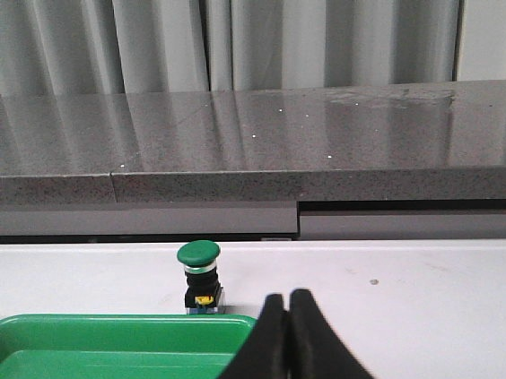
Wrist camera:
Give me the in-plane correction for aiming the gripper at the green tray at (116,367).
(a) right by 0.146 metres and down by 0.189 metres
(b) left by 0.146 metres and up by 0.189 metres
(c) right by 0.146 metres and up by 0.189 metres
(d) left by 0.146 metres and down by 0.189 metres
d
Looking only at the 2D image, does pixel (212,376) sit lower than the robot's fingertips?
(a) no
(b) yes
b
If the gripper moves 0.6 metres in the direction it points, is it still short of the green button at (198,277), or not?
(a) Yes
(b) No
b
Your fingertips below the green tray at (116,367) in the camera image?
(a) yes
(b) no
b
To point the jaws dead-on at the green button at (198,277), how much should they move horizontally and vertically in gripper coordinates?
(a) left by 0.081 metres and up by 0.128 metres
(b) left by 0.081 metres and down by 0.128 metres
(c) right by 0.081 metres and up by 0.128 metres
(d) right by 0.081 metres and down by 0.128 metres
b
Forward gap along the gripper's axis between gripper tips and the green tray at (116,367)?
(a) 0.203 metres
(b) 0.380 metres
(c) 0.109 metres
a
